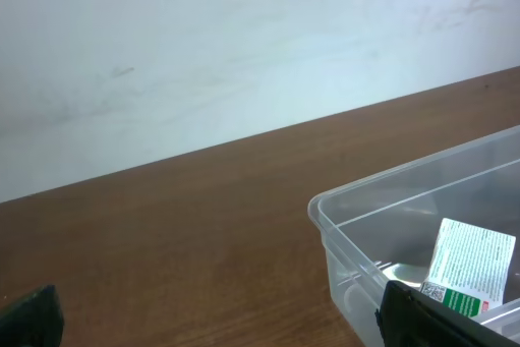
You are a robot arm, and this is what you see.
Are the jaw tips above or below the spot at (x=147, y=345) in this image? Above.
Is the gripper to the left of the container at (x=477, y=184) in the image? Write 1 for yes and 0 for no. 1
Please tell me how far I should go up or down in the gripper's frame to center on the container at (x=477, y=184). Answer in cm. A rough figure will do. Down: 6 centimeters.
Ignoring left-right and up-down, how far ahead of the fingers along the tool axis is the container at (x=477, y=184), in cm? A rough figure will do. About 20 centimeters.
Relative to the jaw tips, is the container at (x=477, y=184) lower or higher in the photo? Higher.
